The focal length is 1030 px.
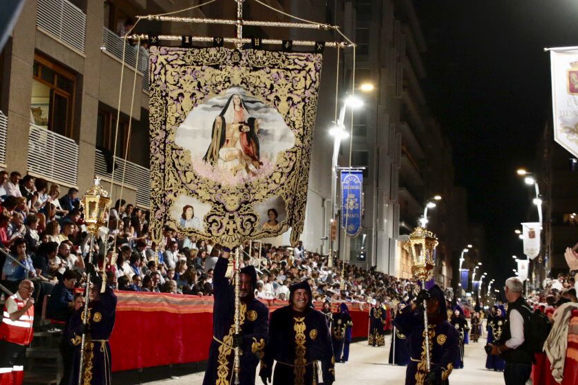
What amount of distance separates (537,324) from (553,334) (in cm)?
184

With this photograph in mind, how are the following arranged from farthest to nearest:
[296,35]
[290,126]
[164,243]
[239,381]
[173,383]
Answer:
[296,35]
[164,243]
[173,383]
[290,126]
[239,381]

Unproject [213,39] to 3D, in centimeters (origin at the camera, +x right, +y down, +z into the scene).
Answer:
(-98, -199, 1329)

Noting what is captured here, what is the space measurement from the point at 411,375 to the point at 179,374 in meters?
12.3

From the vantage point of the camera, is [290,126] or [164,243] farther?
[164,243]

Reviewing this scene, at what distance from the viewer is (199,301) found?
890 inches

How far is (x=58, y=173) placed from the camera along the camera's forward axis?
1014 inches

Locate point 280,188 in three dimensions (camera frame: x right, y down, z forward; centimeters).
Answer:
(-11, -6, 1303)

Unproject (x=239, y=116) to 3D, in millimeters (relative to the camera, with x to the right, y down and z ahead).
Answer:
(-641, -973, 13080)

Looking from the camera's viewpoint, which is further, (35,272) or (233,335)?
(35,272)

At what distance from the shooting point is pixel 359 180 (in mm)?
55946

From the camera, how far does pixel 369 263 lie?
252ft

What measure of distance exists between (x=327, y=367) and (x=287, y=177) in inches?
101

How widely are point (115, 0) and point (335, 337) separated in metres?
11.8

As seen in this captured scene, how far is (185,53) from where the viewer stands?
1311 centimetres

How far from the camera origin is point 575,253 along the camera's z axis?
11.0 meters

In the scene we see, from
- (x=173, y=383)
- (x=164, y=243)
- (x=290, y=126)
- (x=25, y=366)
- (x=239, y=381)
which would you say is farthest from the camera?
(x=164, y=243)

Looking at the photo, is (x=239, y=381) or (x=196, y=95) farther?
(x=196, y=95)

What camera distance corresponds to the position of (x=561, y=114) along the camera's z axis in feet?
60.2

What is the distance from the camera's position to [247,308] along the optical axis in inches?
443

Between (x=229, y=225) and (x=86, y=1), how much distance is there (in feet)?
52.9

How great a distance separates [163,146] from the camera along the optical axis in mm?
13136

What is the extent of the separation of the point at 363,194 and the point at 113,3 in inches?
1738
